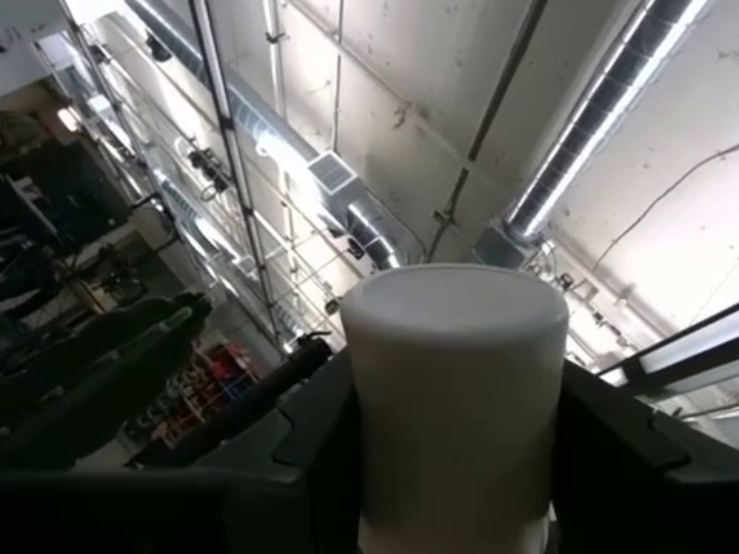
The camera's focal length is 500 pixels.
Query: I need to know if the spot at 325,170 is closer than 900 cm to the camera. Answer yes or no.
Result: Yes.
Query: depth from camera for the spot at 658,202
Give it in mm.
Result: 2311 mm.
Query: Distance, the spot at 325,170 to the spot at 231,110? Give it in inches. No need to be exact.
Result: 41 in.
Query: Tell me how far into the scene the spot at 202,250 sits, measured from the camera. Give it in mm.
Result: 6021 mm.
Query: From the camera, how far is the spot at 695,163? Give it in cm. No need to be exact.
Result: 205 cm.
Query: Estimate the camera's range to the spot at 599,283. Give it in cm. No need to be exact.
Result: 293 cm.
